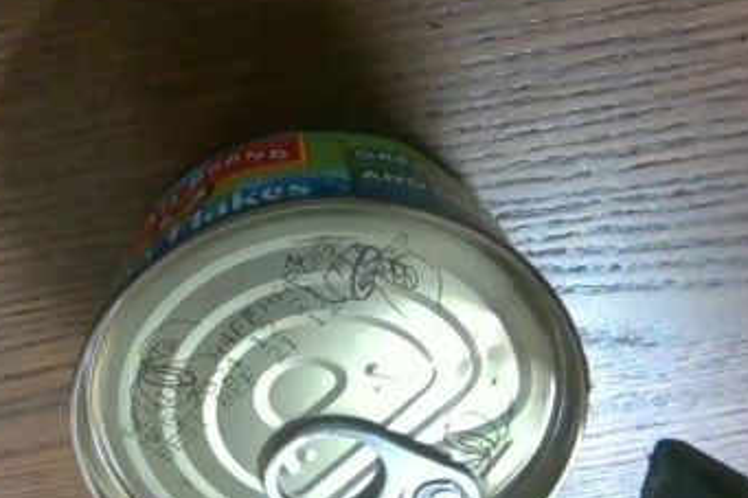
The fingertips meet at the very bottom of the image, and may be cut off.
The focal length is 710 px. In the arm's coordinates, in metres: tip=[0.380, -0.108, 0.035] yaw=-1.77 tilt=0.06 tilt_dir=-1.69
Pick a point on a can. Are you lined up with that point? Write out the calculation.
Can: at (332, 398)
Where the gripper would land: (273, 420)
Error right in the picture ≈ 0.008 m
Error up in the picture ≈ 0.004 m
Picture right, in the arm's axes = (cos(yaw), sin(yaw)) = (cos(-1.77), sin(-1.77)) = (-0.198, -0.980)
Picture up, in the arm's axes = (-sin(yaw), cos(yaw)) = (0.980, -0.198)
Move = error right × picture right + error up × picture up = 0.008 × (-0.198, -0.980) + 0.004 × (0.980, -0.198) = (0.002, -0.009) m
Goal = tip + move = (0.380, -0.108) + (0.002, -0.009) = (0.382, -0.117) m
Length of the move = √(0.002² + (-0.009)²) = 0.009 m
Lined up (within 0.02 m)? 0.009 < 0.02, so yes
